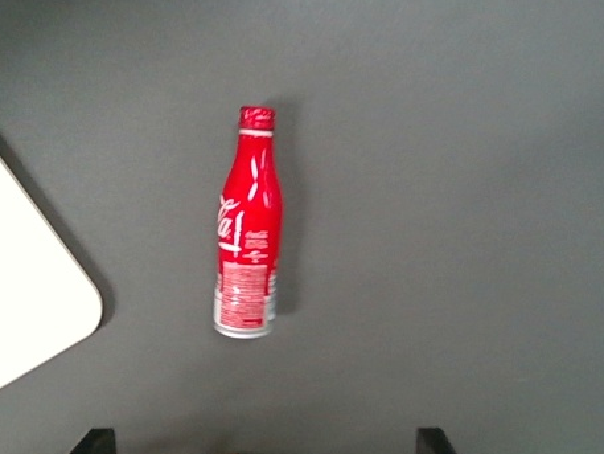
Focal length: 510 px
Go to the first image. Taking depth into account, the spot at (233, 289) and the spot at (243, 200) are 0.073 m apart.
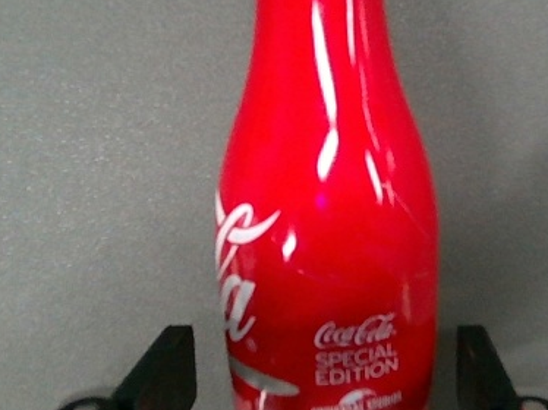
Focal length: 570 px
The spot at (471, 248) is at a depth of 0.155 m.
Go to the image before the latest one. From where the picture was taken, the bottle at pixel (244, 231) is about 0.399 m away.
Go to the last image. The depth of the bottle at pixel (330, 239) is 0.109 m.
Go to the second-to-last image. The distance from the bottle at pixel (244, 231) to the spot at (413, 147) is 0.160 m.
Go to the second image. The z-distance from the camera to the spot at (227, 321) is 0.125 m.
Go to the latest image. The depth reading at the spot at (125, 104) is 0.164 m.
